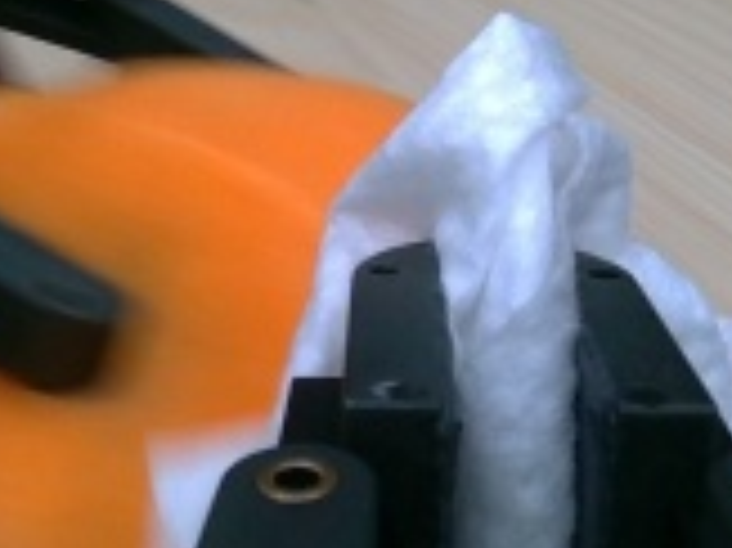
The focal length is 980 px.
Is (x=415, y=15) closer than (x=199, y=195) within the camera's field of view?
No

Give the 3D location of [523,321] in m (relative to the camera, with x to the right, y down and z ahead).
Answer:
(0.014, 0.004, 0.085)

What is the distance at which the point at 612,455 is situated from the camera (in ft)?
0.238

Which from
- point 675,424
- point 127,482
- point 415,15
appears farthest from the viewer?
point 415,15

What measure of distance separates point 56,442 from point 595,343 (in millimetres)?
75

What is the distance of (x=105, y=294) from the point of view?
122 millimetres

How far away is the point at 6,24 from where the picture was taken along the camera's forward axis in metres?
0.183

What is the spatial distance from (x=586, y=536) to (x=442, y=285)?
0.084 ft

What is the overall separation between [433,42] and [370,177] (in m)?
0.273

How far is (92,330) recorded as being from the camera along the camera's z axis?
4.63 inches

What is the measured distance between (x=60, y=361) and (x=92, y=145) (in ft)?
0.097

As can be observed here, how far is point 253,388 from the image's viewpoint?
0.110 meters

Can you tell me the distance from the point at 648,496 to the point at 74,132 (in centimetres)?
9.5

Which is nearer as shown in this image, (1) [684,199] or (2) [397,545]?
(2) [397,545]

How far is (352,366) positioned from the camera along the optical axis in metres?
0.077

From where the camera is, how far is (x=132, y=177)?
126 mm

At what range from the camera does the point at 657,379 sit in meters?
0.075

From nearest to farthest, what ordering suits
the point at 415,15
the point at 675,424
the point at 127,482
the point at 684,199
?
the point at 675,424, the point at 127,482, the point at 684,199, the point at 415,15

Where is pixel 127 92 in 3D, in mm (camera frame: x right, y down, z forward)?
(-34, -26, 141)

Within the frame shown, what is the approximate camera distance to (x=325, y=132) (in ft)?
0.419

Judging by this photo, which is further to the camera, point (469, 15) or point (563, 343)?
point (469, 15)

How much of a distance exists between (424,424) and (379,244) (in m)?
0.034

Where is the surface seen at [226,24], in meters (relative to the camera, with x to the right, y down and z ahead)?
(-0.053, -0.095, 0.372)
